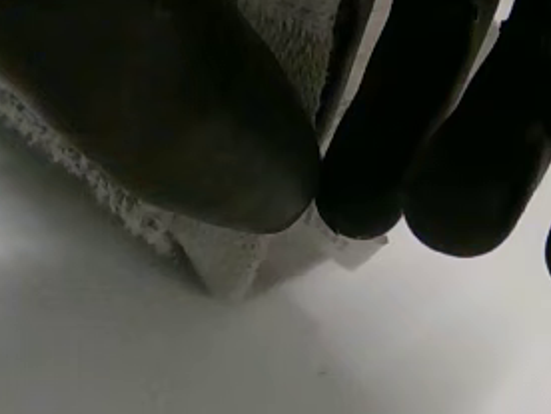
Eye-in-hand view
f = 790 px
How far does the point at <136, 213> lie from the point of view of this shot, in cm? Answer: Maybe 18.0 cm.
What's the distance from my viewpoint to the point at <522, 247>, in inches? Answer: Close to 11.4 in.
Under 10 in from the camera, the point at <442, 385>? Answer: Yes
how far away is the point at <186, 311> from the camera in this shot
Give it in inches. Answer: 6.9 in, roughly.
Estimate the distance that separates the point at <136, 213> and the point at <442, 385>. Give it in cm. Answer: It's about 9.1 cm.
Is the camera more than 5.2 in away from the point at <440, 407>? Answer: Yes
